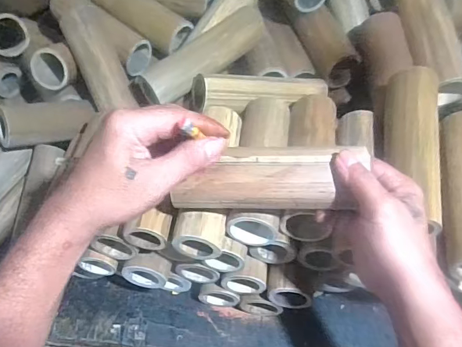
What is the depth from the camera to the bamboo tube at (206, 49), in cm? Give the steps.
Edges: (138, 99), (263, 19)
Actual span across the view ≈ 19.4 cm
Span in the image = √((263 - 138)² + (99 - 19)²) = 148 px
Focal length ≈ 410 px
Distance = focal length × actual span / span in the image = 410 × 19.4 / 148 = 53.7 cm
